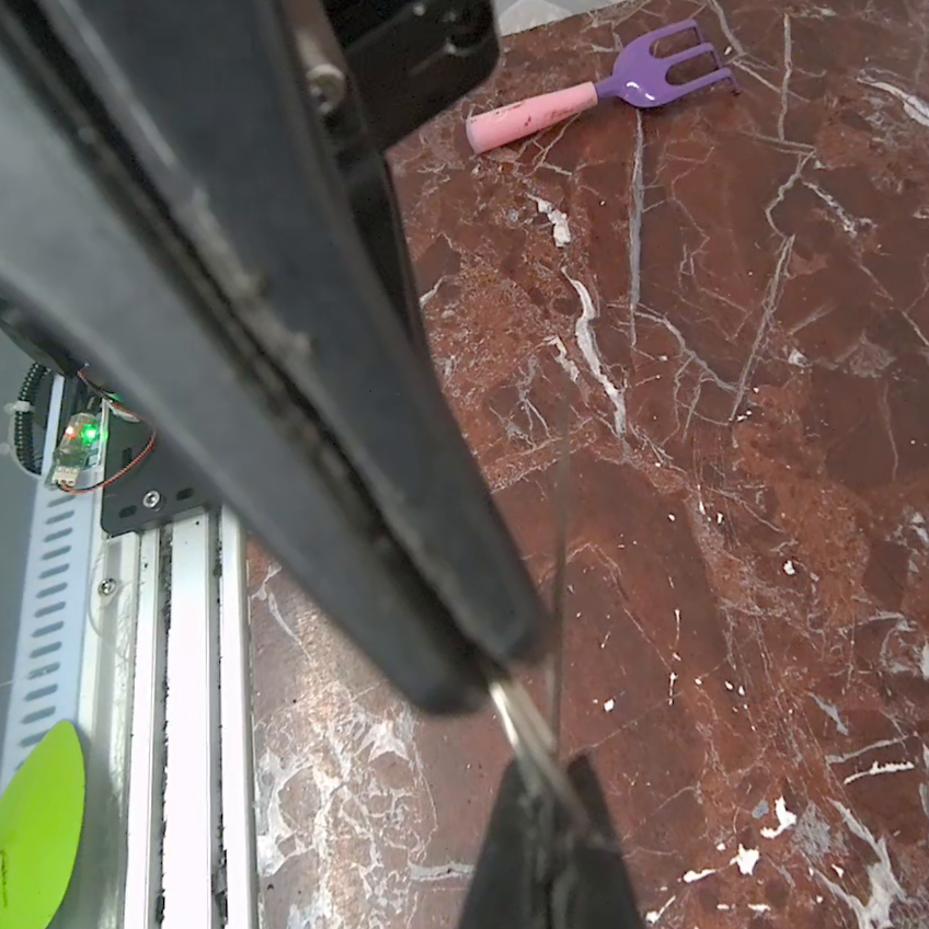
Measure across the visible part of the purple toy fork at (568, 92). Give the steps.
Real size ~ 20.0 cm
Edge pixels: (467, 122), (714, 51)
Size in pixels = sqrt((714 - 467)**2 + (122 - 51)**2) = 257 px
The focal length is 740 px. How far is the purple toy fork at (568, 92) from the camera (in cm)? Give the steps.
Distance = focal length * real size / size in pixels = 740 * 20.0 / 257 = 57.6 cm
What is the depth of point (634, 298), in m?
0.489
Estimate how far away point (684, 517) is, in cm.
40.9
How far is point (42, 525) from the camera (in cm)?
45.7
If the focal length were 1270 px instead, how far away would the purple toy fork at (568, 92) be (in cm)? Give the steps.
Distance = focal length * real size / size in pixels = 1270 * 20.0 / 257 = 98.8 cm
